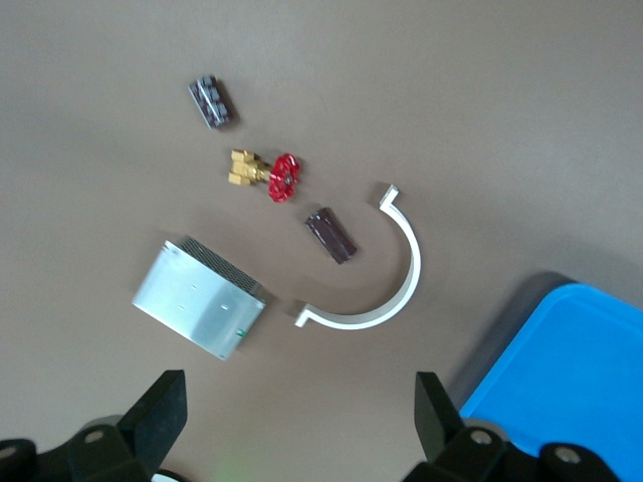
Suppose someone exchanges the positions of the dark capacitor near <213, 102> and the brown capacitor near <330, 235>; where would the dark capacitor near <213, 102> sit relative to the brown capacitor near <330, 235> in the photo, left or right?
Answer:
right
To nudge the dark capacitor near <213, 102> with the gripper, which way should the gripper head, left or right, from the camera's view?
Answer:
left
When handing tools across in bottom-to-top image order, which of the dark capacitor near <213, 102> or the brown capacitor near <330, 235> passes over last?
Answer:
the dark capacitor
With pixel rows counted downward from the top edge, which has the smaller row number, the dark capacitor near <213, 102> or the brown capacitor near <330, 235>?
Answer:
the dark capacitor
